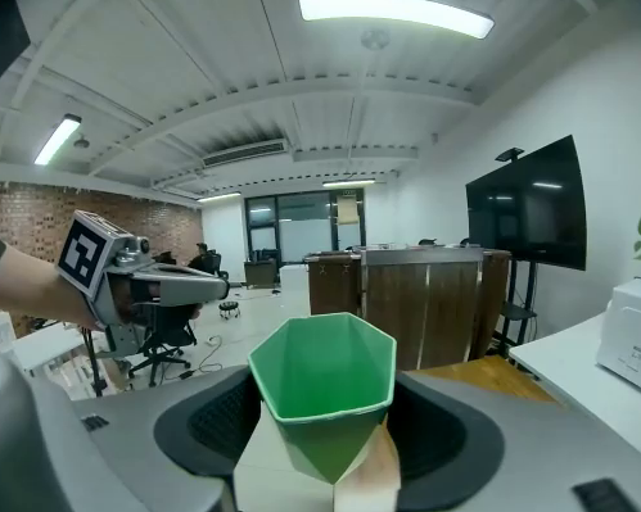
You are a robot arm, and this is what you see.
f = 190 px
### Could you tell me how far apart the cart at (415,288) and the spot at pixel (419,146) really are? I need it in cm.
347.3cm

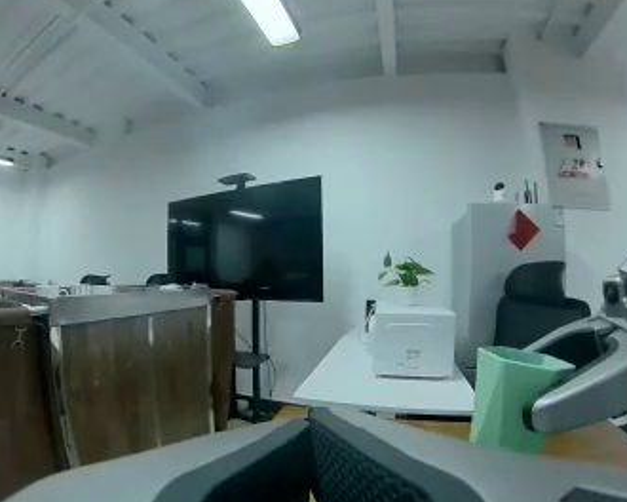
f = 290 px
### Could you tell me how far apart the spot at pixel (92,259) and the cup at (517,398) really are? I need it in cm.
377.4cm

